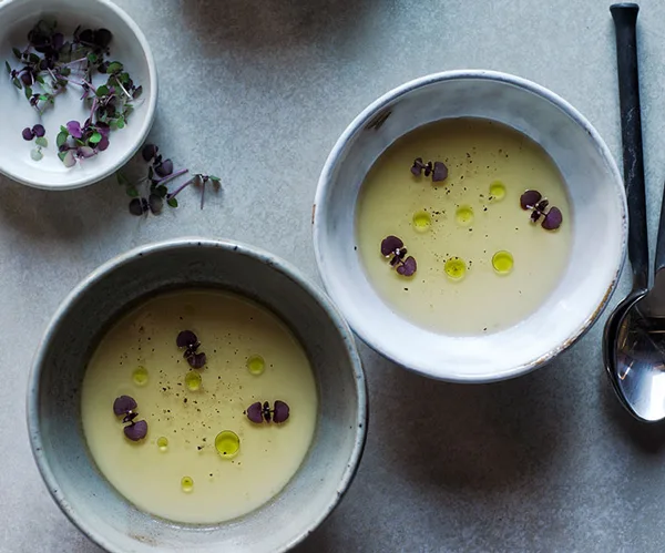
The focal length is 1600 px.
Does the white glazed ceramic bowl at x=583, y=219 lie beyond 100 centimetres of the camera? (Y/N) N.
distance from the white glazed ceramic bowl at x=583, y=219 to the bowl rim at x=374, y=113? Round it. ~11 centimetres.
Depth estimate for the bowl rim at x=374, y=113, please. Round it. ~72 centimetres.
Can you tell how far the surface at x=54, y=461 is from the camera? Round it. ~69 centimetres.
From the surface at x=54, y=461, how far is the surface at x=62, y=129? Round it. ~16 centimetres.
